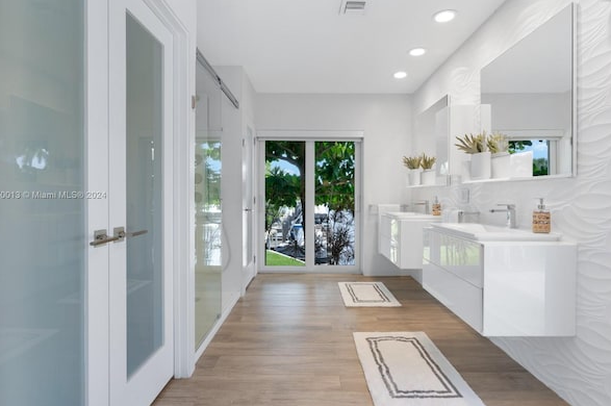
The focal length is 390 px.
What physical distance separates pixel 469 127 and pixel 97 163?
105 inches

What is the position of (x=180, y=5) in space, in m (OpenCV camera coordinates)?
(-0.67, -1.05, 2.05)

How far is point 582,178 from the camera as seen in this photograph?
72.3 inches

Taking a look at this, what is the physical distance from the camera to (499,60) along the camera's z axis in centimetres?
254

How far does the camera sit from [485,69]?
2.72m

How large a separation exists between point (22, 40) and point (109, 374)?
1.19 m

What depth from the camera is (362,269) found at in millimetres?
4973

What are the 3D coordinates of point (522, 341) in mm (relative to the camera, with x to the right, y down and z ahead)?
(1304, 836, 2346)

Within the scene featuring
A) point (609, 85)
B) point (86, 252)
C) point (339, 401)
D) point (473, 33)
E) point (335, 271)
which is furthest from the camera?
point (335, 271)

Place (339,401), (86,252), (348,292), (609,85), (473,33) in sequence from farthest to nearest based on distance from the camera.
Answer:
1. (348,292)
2. (473,33)
3. (339,401)
4. (609,85)
5. (86,252)

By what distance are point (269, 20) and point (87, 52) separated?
175 centimetres

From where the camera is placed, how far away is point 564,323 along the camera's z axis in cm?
188

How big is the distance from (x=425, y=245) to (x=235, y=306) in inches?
72.3

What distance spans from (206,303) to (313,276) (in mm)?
2338

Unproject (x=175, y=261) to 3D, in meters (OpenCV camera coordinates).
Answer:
(-0.71, 0.32, 2.12)

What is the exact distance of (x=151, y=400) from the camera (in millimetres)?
1897

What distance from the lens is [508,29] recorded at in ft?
8.15

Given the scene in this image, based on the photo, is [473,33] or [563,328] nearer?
[563,328]

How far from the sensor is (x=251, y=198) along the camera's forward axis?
4.67m

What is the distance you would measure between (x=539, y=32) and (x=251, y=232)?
3.46m

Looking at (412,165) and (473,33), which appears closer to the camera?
(473,33)

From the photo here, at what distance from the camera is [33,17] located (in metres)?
1.10

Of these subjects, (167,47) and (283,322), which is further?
(283,322)
